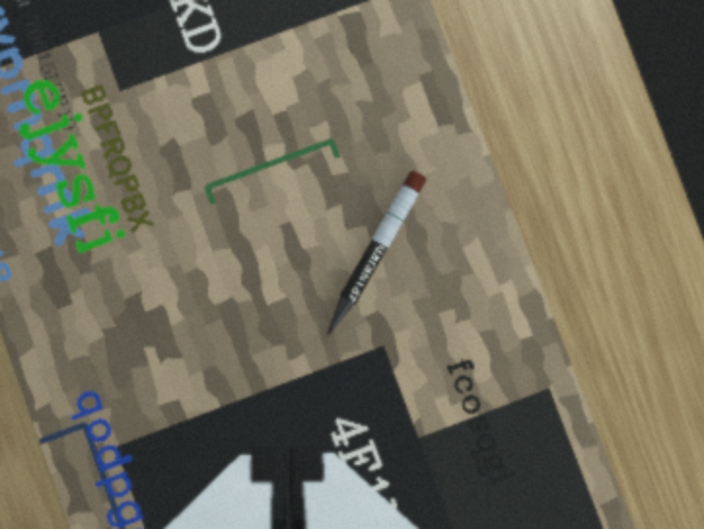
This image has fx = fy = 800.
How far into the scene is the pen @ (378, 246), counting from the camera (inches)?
18.3 inches

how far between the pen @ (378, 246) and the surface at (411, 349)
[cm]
6.4 centimetres

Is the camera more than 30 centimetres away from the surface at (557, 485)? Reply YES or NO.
YES

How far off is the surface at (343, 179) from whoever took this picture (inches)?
18.7 inches

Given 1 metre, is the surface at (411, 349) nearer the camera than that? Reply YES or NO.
YES

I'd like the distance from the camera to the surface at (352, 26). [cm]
47.8 centimetres

